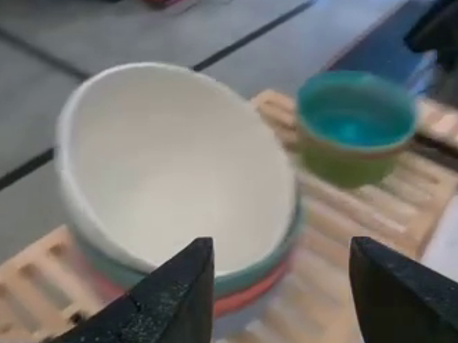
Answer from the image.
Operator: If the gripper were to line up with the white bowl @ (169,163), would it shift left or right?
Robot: Hmm, left.
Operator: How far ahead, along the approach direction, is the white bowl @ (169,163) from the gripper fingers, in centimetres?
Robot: Estimated 20.7 cm.
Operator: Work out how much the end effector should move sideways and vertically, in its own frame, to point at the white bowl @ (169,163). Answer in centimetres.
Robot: The gripper should go 6.2 cm left and 4.3 cm down.
